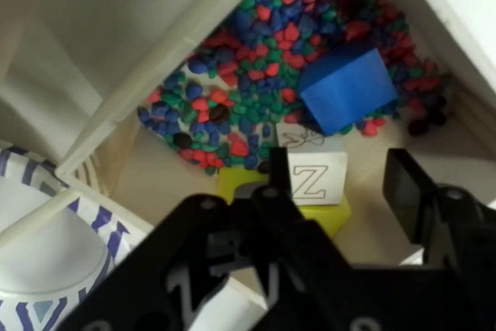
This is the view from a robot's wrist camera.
Estimate the camera's range to the blue block at pixel (346, 88). Give it in mm. Return JSON.
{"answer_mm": 173}

Hey, how wide's the blue block at pixel (346, 88)? Give it in mm. Return JSON.
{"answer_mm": 36}

Range to the Z-lettered block at pixel (316, 151)? Give it in mm. Return JSON.
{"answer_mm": 178}

